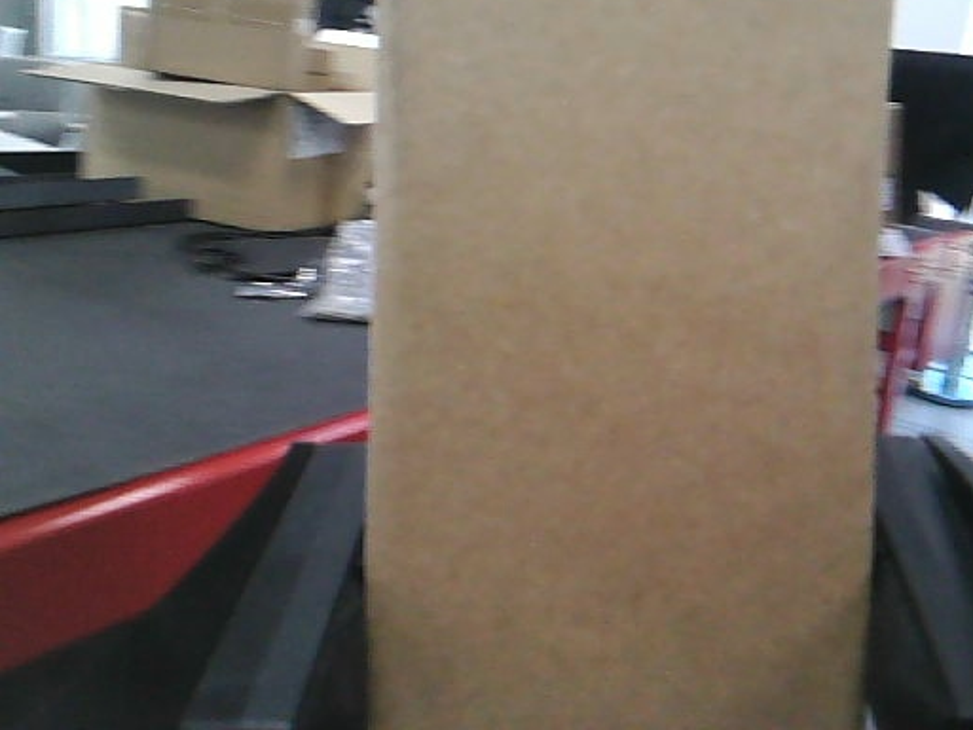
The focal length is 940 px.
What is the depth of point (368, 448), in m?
0.091
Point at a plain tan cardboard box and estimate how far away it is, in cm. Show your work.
Position in the image: (634, 275)
Edges: (379, 270), (876, 278)
Span in the image = √((876 − 379)² + (278 − 270)²) = 497 px
Real span ≈ 4.9 cm
Depth = focal length × real span / span in the image = 940 × 4.9 / 497 = 9.3 cm
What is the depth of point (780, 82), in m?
0.089
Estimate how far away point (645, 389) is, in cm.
9.0
